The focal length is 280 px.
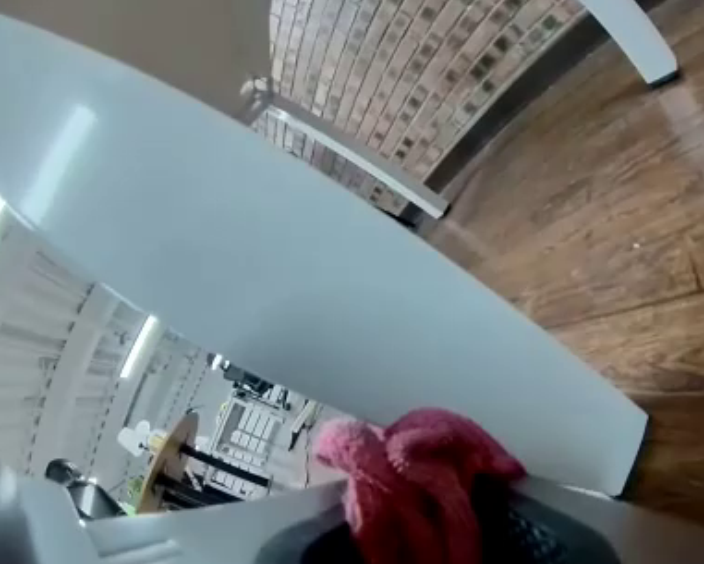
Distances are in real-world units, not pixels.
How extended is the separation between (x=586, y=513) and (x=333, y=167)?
161.9cm

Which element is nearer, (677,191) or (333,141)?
(677,191)

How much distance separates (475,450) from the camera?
0.07m

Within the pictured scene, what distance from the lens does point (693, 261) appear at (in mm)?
99

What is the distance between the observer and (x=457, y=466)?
67 mm

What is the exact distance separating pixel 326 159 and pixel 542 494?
5.261 ft

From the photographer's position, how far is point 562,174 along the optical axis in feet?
1.09

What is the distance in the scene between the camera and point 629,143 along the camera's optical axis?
220mm

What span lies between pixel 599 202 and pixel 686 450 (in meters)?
0.27

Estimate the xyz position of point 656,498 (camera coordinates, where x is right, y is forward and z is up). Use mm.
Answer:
(147, 57, -108)

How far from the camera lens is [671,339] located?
96 millimetres

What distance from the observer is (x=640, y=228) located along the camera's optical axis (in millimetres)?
159

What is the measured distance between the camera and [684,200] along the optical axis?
0.12 meters

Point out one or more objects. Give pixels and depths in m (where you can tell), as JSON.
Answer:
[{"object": "slanted white table leg", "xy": [309, 311]}, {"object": "pink cloth", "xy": [411, 514], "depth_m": 0.060}]

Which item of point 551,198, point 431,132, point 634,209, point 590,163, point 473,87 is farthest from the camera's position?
point 431,132

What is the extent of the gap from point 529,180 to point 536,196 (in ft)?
0.28

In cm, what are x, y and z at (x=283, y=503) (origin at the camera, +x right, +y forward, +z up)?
(-2.3, 6.6, -6.0)

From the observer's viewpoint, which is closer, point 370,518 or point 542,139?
point 370,518
